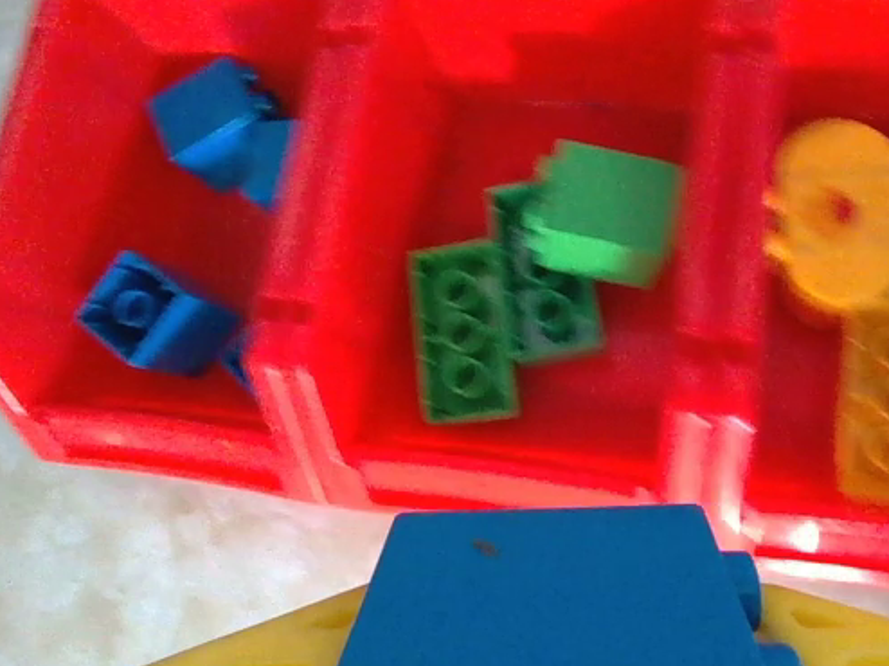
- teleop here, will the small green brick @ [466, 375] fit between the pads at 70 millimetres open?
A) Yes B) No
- A)
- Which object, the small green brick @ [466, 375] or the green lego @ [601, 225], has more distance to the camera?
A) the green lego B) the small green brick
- B)
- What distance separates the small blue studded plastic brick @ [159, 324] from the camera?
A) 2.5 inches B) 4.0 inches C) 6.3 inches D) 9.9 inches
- D)
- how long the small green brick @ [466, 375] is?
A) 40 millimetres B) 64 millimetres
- B)
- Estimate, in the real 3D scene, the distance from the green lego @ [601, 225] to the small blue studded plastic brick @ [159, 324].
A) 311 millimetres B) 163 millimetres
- B)
